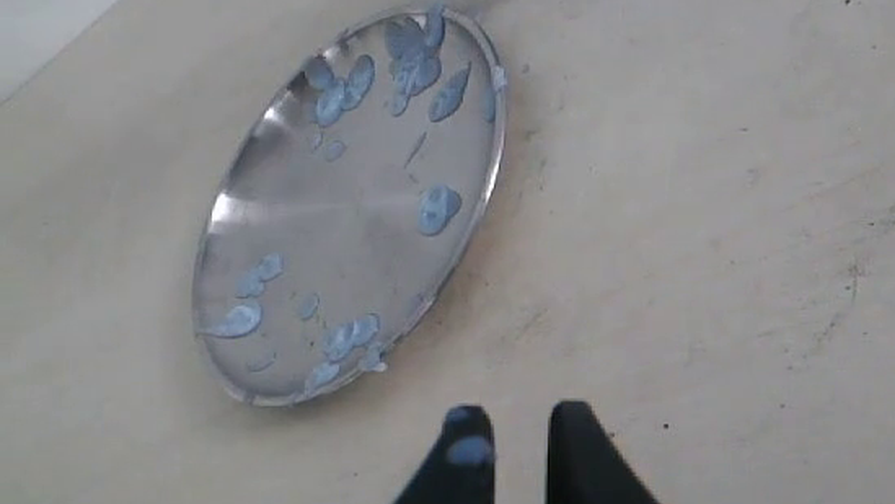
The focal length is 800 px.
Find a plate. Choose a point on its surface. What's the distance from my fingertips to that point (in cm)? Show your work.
Where the fingertips would meet: at (515, 460), depth ≈ 12.0 cm
Plate: at (356, 190), depth ≈ 39.5 cm
Ahead = object depth - fingertip depth = 39.5 - 12.0 = 27.5 cm
Right of the fingertips ≈ -8.0 cm
Down from the fingertips ≈ -6.0 cm
Total distance = √(ahead² + right² + down²) = √(27.5² + (-8.0)² + (-6.0)²) = 29.3 cm
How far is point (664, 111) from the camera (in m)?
0.30
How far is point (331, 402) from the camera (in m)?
0.34
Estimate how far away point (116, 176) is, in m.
0.60
